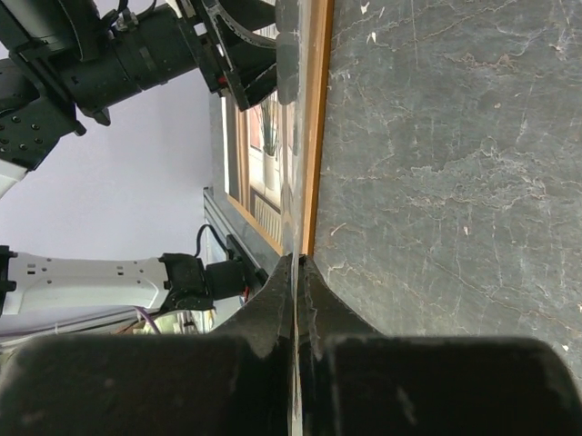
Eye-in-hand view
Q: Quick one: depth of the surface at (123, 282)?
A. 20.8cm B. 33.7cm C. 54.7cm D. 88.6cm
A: C
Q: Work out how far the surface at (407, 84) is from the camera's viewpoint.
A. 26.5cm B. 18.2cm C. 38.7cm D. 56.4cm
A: A
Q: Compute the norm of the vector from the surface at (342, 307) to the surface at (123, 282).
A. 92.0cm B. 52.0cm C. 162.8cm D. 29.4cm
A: B
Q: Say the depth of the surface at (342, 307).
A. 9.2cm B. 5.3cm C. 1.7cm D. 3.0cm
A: A
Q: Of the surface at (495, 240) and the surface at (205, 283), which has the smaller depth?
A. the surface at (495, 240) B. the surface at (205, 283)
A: A
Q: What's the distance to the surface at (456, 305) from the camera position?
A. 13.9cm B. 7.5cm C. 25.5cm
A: C
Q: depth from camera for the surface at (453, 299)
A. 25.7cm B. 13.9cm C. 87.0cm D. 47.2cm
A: A
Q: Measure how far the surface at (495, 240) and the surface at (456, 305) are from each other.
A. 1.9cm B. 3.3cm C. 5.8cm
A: C
